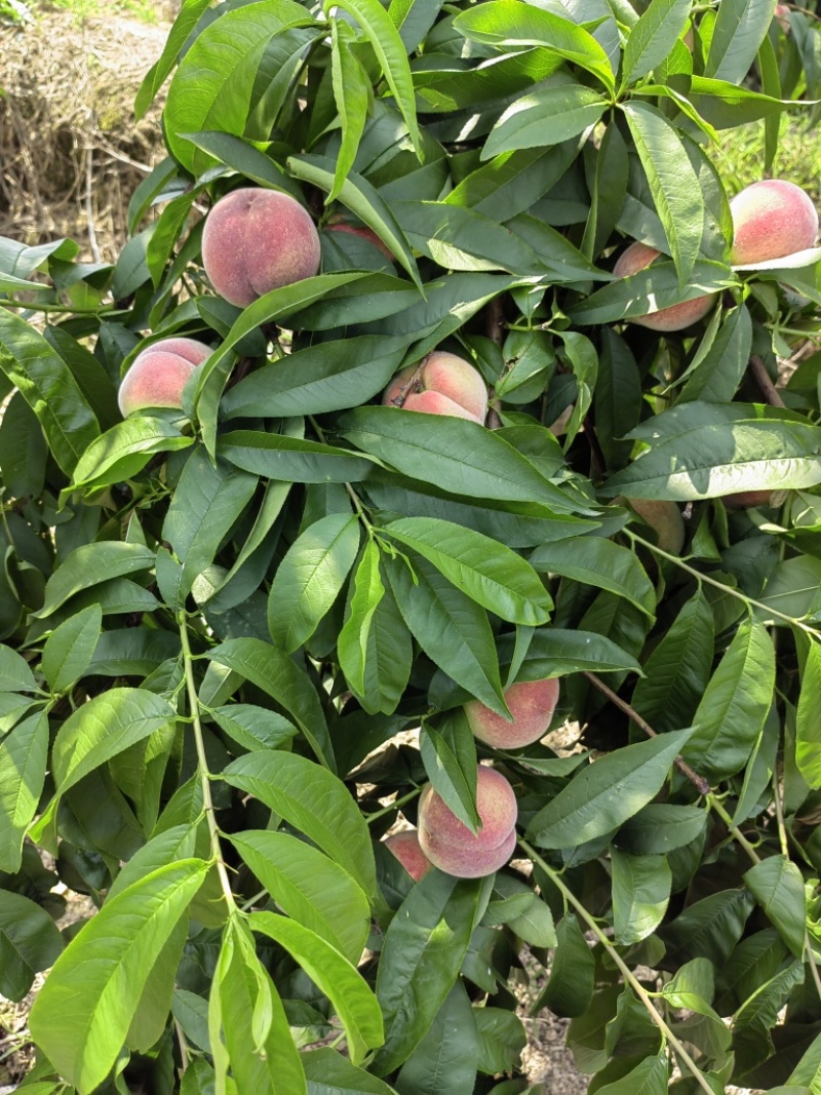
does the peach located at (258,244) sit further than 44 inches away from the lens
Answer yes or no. No
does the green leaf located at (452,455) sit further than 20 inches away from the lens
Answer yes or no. Yes
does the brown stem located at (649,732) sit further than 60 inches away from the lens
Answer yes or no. No
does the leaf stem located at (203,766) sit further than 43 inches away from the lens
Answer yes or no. No
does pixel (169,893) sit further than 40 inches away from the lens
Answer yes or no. No
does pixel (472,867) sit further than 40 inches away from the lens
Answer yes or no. No
